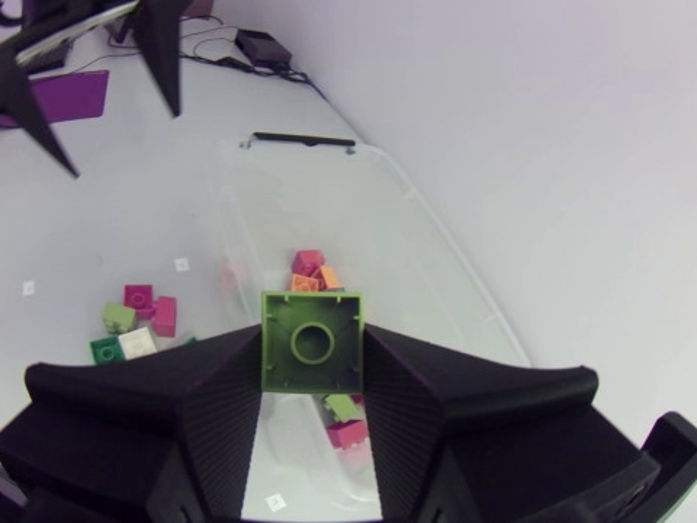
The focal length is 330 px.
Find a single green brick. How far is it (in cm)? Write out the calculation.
Pixel: (311, 337)
Opposite edges: (312, 292), (312, 394)
Apparent size = 394 - 292 = 102 px
Actual size ≈ 3.2 cm
Distance from the camera = focal length × actual size / apparent size = 330 × 3.2 / 102 = 10.4 cm
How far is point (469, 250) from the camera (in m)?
0.567
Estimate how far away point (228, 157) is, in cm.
26.7
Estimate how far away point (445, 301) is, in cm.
28.5
